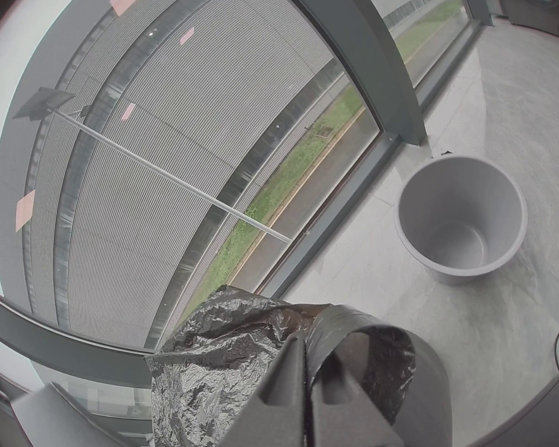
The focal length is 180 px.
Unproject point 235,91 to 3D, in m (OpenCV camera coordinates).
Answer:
(-0.122, -0.341, 0.422)

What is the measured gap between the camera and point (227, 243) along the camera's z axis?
620 millimetres

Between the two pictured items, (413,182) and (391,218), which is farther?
(391,218)

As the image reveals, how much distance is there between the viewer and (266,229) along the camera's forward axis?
65.3 centimetres

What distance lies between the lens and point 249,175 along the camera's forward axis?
1.798 ft

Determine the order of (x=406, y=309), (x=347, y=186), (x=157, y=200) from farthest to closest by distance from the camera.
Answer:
1. (x=347, y=186)
2. (x=157, y=200)
3. (x=406, y=309)

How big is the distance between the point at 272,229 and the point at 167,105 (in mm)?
492

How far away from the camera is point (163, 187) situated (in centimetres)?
46.1

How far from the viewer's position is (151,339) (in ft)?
2.129

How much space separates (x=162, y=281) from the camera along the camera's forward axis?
0.572 metres

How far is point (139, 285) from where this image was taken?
540mm

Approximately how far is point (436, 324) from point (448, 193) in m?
0.314

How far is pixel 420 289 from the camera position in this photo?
1.233 feet

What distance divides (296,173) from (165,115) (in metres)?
0.415

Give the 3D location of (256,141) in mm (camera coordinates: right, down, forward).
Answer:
(-68, -233, 508)

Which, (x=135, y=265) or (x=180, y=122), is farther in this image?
(x=135, y=265)

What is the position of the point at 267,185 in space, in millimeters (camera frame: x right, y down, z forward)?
(-38, -122, 584)

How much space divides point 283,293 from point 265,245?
21.2 cm

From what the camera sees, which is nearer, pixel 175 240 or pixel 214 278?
pixel 175 240

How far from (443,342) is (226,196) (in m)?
0.703

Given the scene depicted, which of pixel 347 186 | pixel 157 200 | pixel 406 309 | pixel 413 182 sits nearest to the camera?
pixel 413 182

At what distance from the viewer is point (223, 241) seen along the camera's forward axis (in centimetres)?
61.1

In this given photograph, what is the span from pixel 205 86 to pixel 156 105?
0.420ft
